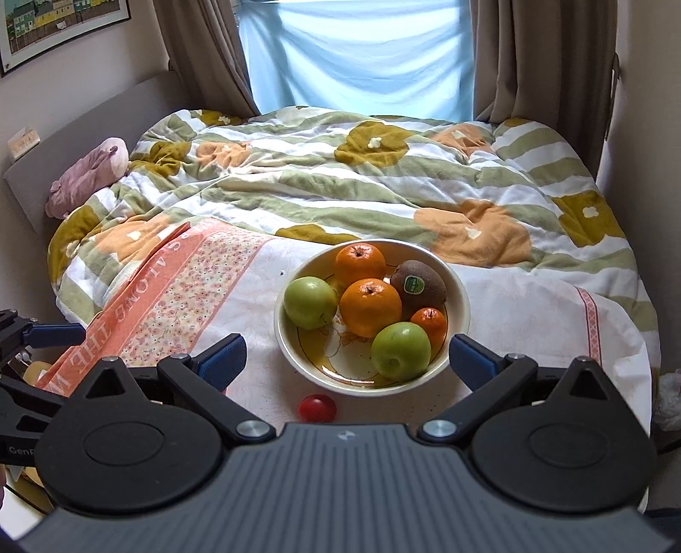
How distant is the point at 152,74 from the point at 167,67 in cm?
11.8

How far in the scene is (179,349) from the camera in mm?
335

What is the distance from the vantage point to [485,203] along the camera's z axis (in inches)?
29.07

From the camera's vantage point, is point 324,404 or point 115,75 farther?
point 115,75

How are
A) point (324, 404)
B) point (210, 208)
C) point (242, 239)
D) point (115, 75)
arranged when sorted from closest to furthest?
1. point (324, 404)
2. point (242, 239)
3. point (210, 208)
4. point (115, 75)

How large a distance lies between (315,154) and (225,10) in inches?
39.21

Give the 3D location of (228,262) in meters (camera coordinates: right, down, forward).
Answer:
(-0.166, 0.002, 0.436)

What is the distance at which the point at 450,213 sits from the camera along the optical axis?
734mm

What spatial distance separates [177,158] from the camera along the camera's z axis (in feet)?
3.463

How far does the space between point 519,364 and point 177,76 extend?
1.898 meters

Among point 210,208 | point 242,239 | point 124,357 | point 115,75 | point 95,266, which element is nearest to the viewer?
point 124,357

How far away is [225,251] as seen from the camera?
1.485ft

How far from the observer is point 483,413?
6.1 cm

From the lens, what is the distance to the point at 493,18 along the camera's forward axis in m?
0.778

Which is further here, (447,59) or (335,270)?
(447,59)

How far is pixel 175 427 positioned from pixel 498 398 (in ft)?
0.242

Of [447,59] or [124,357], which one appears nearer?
[124,357]

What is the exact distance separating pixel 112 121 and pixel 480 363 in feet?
5.141

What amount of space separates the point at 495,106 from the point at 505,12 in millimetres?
390

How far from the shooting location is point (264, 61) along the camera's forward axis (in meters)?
1.403

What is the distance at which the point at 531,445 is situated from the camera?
0.150 ft

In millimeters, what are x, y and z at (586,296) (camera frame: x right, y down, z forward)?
(310, 44, 316)

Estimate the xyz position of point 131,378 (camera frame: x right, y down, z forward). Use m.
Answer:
(-0.058, 0.032, 0.068)
